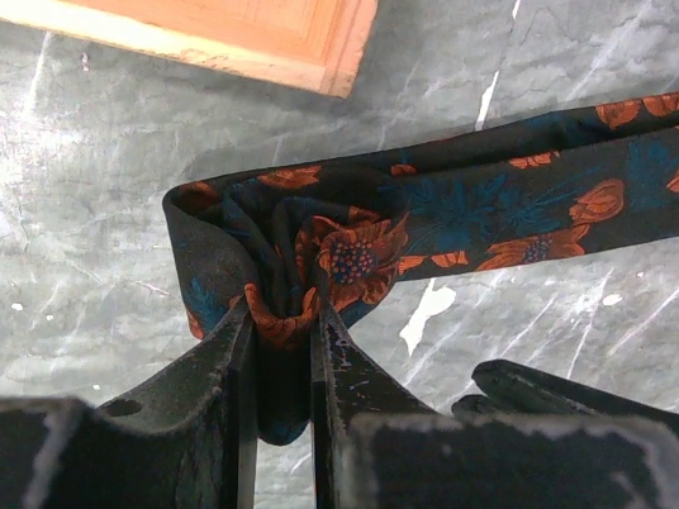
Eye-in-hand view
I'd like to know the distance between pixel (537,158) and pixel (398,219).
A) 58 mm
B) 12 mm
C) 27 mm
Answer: A) 58 mm
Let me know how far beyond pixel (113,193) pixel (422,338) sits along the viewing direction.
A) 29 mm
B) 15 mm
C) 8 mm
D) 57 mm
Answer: D) 57 mm
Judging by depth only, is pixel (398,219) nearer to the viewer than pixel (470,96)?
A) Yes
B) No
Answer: A) Yes
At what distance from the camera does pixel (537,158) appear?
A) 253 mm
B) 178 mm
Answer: B) 178 mm
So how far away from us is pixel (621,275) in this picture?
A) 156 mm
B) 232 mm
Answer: B) 232 mm
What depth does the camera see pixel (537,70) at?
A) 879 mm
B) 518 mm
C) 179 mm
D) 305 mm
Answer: C) 179 mm
